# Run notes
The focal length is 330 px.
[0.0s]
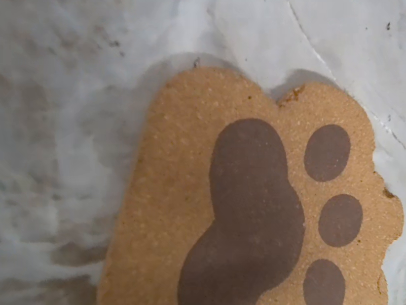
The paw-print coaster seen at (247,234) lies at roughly 0.11 metres from the camera.
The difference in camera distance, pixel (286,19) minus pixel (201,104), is 0.02 metres.
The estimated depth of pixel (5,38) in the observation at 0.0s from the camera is 0.10 metres.
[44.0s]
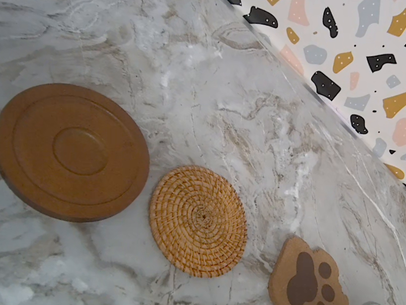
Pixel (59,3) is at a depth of 0.36 metres.
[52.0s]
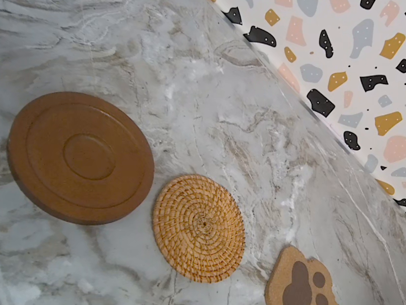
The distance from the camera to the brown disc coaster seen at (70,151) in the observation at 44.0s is 0.30 metres.
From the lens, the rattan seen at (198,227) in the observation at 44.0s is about 0.32 metres away.
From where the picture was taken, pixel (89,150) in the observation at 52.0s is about 0.31 metres away.
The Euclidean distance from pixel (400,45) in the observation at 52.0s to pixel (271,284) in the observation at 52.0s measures 0.40 metres.
